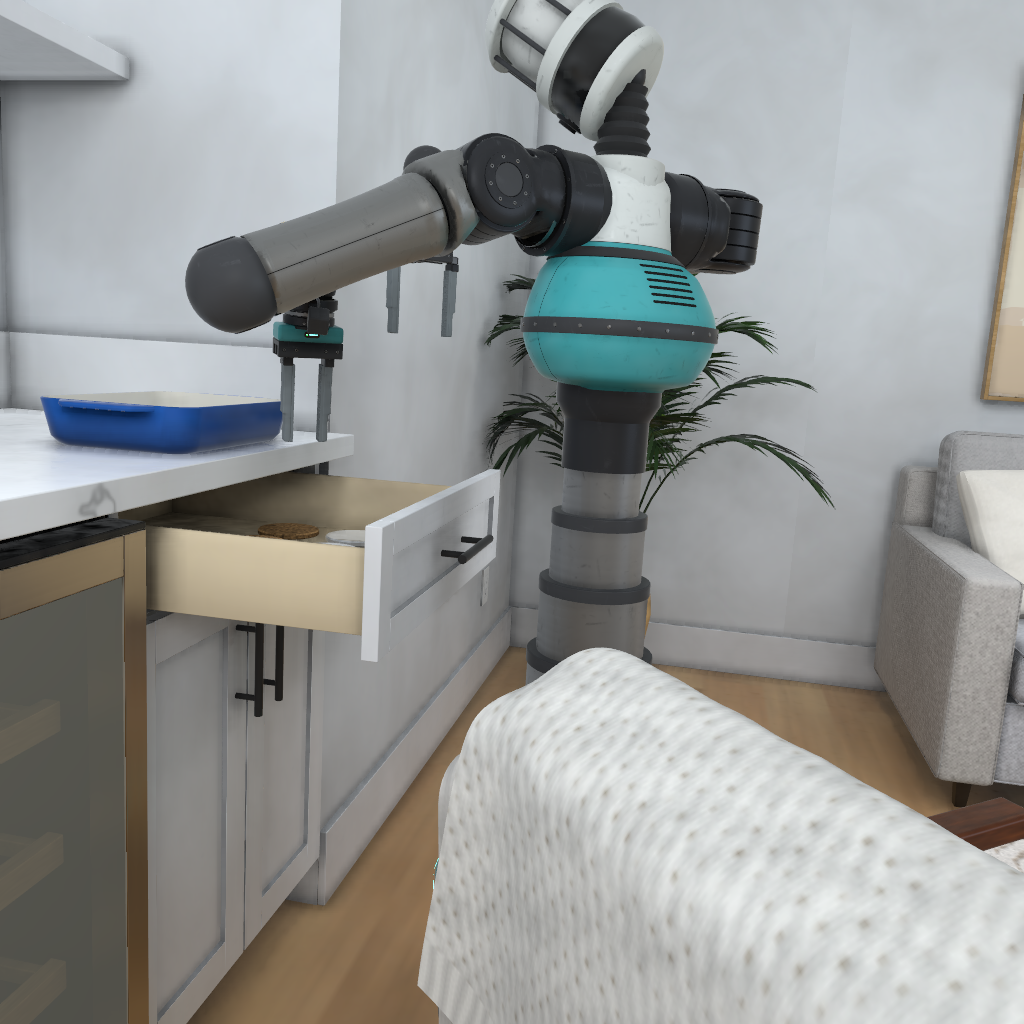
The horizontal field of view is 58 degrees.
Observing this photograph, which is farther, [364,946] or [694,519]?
[694,519]

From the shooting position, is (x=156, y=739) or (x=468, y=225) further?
(x=156, y=739)

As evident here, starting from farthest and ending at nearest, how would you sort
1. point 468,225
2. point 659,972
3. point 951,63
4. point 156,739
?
point 951,63 → point 156,739 → point 468,225 → point 659,972

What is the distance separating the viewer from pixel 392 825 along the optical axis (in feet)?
6.563

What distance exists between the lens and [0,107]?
5.209ft

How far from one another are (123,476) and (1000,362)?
2.693 m

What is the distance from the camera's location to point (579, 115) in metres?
1.053

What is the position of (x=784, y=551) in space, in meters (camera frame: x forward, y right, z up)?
(3.058, 0.907, -0.131)

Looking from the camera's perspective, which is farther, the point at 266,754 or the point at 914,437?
the point at 914,437

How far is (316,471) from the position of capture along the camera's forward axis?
1553 mm

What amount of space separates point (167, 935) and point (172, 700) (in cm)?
31.6

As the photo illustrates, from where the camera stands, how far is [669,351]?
101.1 cm

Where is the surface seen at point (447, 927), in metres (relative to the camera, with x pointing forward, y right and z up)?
(0.720, -0.051, -0.326)

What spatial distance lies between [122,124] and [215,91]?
7.04 inches

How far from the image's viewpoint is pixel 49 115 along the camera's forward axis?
1572mm

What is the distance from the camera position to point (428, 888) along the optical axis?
5.818ft

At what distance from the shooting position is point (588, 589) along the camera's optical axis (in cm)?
109.1

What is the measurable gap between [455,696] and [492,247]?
1.254 meters

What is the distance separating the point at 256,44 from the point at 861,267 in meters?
2.056

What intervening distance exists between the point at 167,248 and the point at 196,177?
0.422 feet

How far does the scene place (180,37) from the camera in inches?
59.22

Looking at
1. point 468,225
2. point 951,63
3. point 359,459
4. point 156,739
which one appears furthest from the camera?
point 951,63

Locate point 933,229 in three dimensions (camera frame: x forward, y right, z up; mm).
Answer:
(2821, 1294, 867)
